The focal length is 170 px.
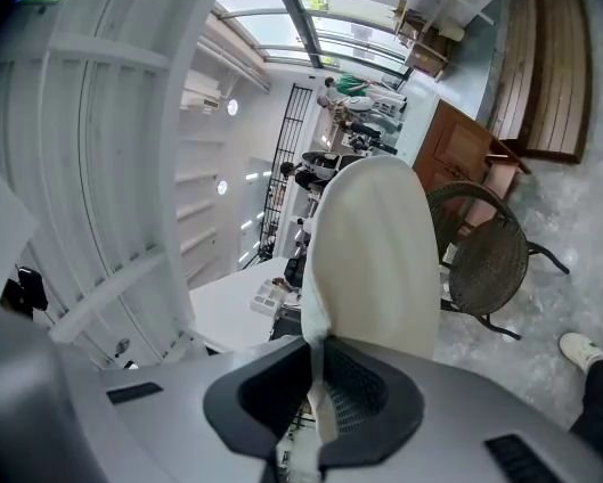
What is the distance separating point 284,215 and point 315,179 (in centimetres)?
556.6

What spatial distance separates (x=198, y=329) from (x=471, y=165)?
3964mm

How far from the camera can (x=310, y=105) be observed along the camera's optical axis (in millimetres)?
5727

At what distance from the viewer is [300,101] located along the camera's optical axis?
579.4 centimetres

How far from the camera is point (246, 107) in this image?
5944 mm

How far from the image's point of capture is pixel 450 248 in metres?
0.708

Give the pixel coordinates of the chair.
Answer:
[491, 264]

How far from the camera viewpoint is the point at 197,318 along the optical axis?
9.647ft

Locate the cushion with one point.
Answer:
(376, 252)

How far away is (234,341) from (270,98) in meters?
7.857

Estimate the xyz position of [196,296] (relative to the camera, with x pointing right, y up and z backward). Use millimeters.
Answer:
(-2370, -1186, -3512)

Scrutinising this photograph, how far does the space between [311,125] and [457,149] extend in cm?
678.4

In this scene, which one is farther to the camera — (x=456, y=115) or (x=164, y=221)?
(x=164, y=221)

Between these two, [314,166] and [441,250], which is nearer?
[441,250]

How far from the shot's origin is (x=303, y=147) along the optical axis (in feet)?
21.445

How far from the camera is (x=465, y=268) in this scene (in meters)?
0.563

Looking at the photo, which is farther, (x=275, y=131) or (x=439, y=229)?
(x=275, y=131)

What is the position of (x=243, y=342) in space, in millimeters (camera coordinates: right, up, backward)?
(-1111, -1822, -2836)

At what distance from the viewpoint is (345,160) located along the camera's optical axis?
193.5 cm
